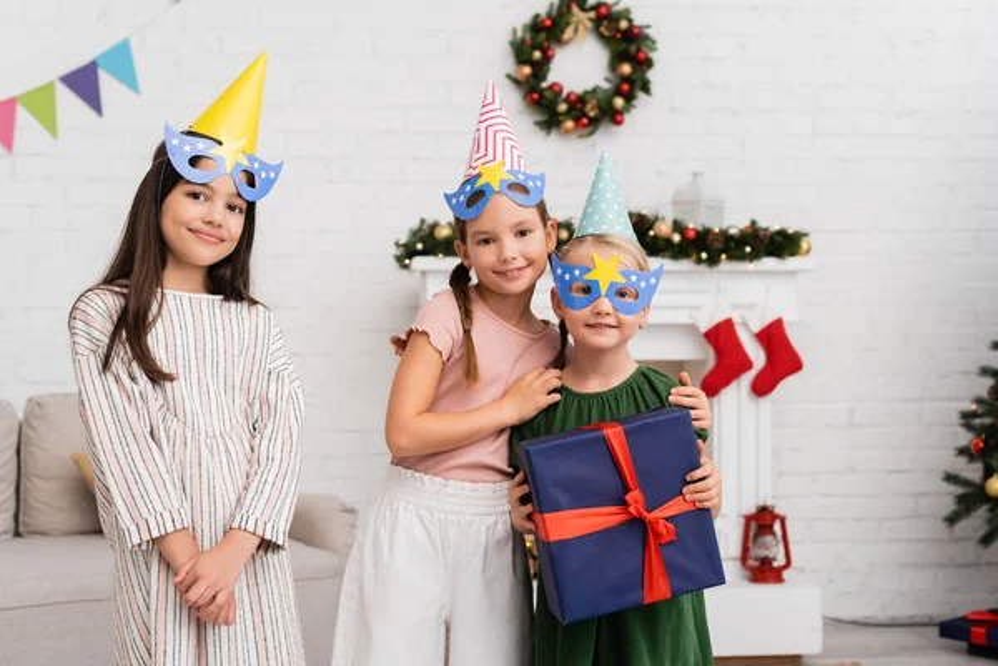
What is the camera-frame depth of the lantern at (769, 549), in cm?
378.5
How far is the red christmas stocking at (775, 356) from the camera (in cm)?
379.7
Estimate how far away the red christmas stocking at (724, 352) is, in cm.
374.6
